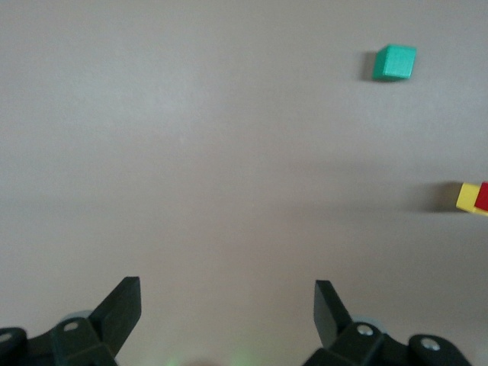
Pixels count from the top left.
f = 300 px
**Grasp planning: width of the green cube at (393, 64)? I need it in centimeters.**
6.0 cm

